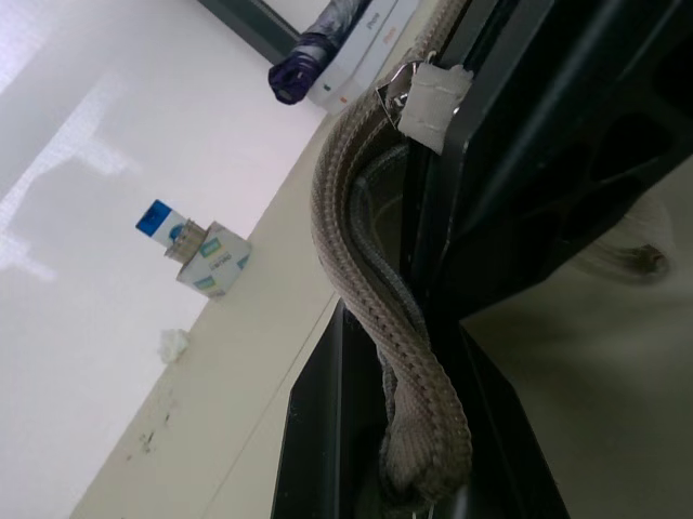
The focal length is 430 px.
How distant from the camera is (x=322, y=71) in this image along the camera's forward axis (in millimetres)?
553

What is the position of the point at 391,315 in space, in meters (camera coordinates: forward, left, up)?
(0.062, -0.006, -0.008)

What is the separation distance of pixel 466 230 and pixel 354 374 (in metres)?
0.03

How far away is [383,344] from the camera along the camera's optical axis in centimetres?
6.1

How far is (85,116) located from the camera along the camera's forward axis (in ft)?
2.21

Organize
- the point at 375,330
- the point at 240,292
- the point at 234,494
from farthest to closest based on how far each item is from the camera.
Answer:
1. the point at 240,292
2. the point at 234,494
3. the point at 375,330

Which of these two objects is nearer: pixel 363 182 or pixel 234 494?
pixel 363 182

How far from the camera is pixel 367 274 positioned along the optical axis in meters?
0.07

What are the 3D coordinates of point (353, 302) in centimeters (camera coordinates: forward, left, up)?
(6.4, -0.1, -0.6)

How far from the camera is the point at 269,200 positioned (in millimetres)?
750

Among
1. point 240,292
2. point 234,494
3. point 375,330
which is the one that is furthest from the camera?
point 240,292

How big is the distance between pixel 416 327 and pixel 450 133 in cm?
2.8

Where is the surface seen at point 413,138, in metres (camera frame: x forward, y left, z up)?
(0.068, -0.011, 0.020)

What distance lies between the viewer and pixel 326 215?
0.226 ft

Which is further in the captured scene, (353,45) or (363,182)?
(353,45)

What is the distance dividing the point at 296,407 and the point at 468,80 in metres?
0.05

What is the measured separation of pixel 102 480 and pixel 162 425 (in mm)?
170

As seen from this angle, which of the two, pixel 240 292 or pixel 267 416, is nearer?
pixel 267 416

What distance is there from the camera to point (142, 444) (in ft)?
1.61

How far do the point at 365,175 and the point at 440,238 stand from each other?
0.02 metres

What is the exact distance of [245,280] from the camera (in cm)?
53.3

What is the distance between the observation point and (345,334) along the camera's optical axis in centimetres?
6.7

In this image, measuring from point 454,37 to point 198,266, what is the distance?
1.792 feet
